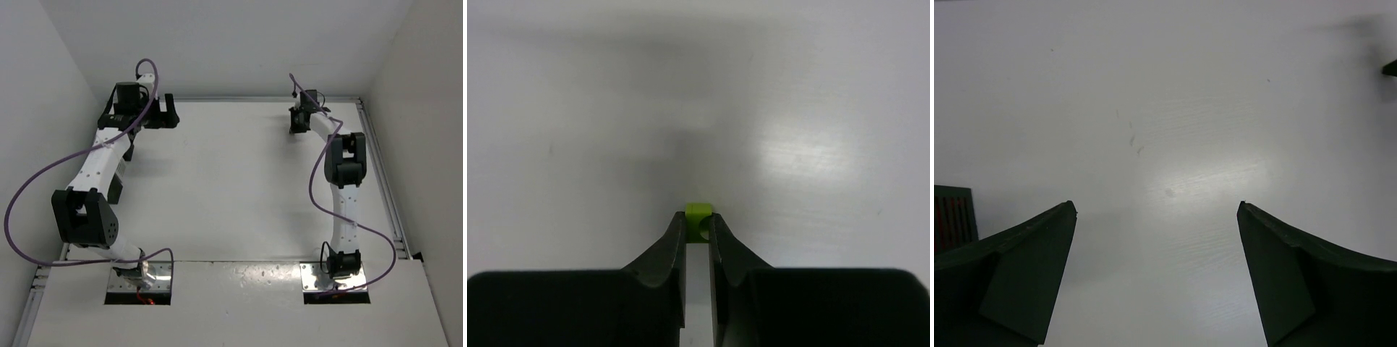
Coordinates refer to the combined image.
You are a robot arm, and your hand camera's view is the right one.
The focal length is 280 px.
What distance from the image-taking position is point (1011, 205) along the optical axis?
1.127 ft

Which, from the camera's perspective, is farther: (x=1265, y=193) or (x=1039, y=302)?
(x=1265, y=193)

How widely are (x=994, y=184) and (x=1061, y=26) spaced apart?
222mm

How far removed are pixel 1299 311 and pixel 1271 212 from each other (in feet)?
1.130

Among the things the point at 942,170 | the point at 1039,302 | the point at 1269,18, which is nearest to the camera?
the point at 1039,302

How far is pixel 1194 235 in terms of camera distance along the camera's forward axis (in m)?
0.383

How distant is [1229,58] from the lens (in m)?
0.415

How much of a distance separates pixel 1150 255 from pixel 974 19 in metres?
0.373

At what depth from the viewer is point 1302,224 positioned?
16.32 inches

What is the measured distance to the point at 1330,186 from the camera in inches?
16.92

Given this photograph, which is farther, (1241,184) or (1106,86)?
(1241,184)

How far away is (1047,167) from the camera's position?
355mm

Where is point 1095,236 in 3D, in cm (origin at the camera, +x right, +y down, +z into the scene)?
(-9.3, 7.9, 35.9)

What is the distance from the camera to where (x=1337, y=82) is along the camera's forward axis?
449 millimetres

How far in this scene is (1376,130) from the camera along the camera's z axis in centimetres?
45.5

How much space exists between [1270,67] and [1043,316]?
0.435 m

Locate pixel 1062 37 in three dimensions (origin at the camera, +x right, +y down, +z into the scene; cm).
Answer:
(-14.0, -18.1, 37.2)
